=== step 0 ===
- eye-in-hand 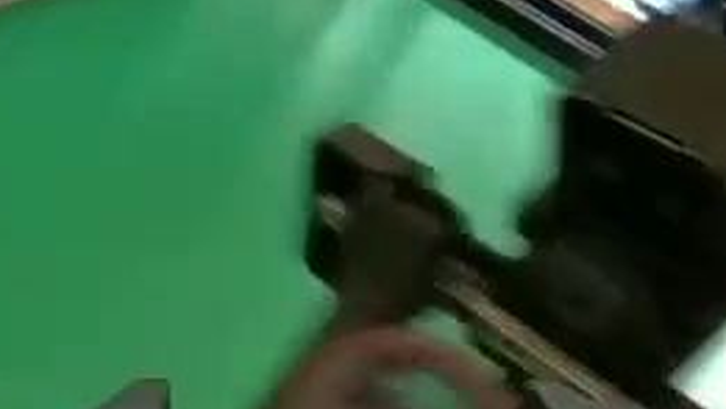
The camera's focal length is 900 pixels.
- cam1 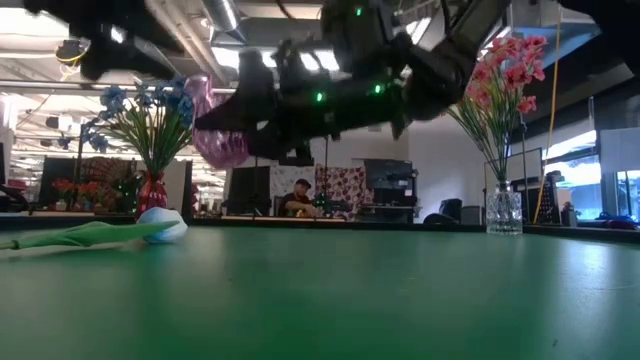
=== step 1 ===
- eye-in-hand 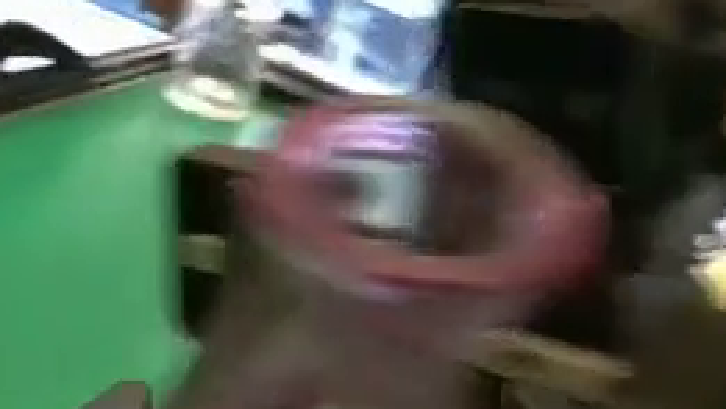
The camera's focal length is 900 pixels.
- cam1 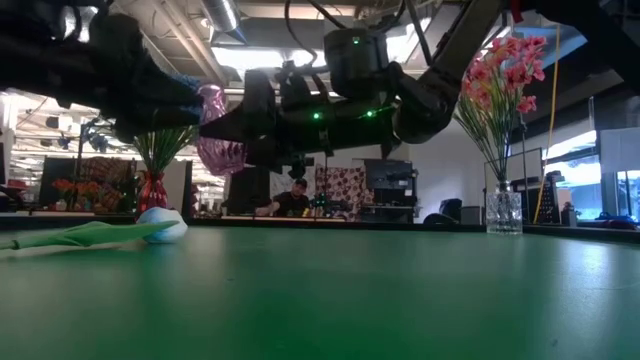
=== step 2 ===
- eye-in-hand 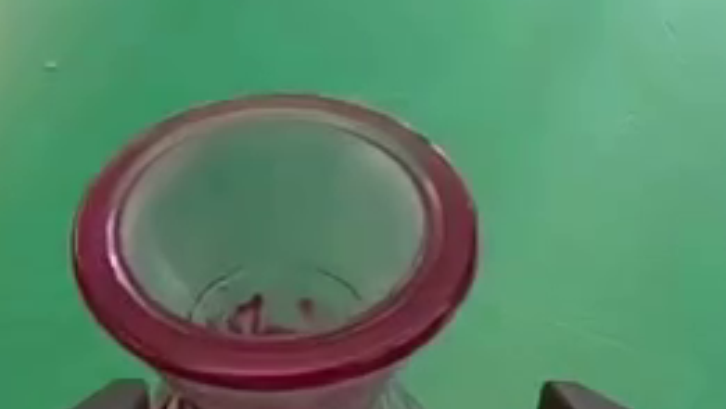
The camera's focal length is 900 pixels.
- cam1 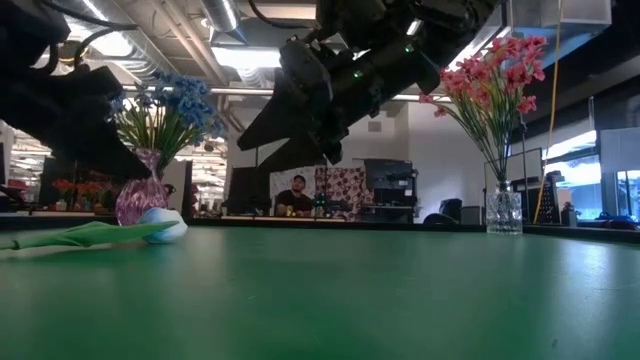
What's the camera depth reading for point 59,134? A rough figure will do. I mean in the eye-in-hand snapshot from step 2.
Looking through the camera, point 59,134 is about 10 inches away.
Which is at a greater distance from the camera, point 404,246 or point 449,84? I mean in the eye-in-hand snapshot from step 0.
Measured from the camera, the farther of point 404,246 and point 449,84 is point 449,84.
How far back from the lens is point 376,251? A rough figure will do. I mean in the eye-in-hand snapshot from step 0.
The camera is separated from point 376,251 by 9 inches.
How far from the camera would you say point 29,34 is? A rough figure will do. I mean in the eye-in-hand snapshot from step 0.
The camera sees point 29,34 at a depth of 19 inches.
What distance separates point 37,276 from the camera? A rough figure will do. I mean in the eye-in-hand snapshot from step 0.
Point 37,276 is at a depth of 14 inches.
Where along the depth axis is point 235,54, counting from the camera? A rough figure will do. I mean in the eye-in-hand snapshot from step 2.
Point 235,54 has a depth from the camera of 11 inches.
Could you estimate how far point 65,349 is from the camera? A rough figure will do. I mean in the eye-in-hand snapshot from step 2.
The distance from the camera to point 65,349 comes out to 8 inches.
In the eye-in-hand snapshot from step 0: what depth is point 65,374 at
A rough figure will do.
The range from the camera to point 65,374 is 13 inches.
